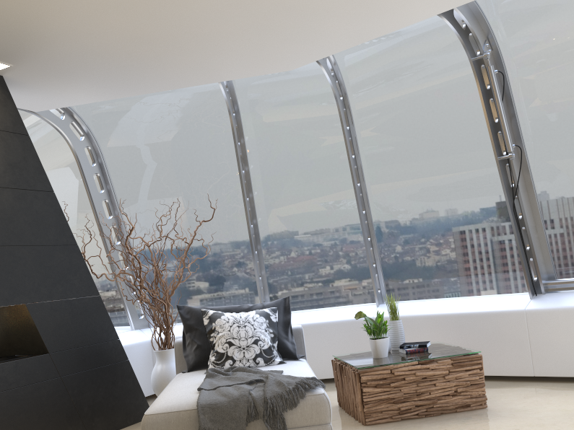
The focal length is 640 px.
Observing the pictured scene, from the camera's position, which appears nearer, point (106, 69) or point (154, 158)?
point (106, 69)

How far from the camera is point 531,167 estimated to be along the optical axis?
18.8 ft

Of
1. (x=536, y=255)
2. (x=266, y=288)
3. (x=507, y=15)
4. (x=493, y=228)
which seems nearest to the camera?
(x=507, y=15)

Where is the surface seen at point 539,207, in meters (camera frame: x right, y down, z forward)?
(2.26, -0.07, 5.77)

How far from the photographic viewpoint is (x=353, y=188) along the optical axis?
681 centimetres

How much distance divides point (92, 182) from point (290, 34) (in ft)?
10.3

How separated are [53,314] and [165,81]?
2.13 metres

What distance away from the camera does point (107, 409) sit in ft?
17.4

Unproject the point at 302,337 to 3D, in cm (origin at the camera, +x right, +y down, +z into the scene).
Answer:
(14, 110, 571)

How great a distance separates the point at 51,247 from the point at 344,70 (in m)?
3.22

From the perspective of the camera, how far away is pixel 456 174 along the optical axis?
20.1 feet

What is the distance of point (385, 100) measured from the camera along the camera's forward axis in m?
6.35

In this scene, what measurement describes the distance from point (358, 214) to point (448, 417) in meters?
2.71

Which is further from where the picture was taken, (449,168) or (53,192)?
(449,168)

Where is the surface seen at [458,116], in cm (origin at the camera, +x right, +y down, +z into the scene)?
(159, -91, 597)

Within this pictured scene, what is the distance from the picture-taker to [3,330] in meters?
4.95

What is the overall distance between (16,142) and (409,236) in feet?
12.6

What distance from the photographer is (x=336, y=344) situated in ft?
21.5

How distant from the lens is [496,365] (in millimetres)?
5707

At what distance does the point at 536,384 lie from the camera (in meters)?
5.43

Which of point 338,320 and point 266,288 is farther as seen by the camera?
point 266,288

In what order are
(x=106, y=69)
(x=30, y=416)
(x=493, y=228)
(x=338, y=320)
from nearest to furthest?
(x=30, y=416), (x=106, y=69), (x=493, y=228), (x=338, y=320)

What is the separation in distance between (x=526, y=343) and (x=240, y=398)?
2.91 m
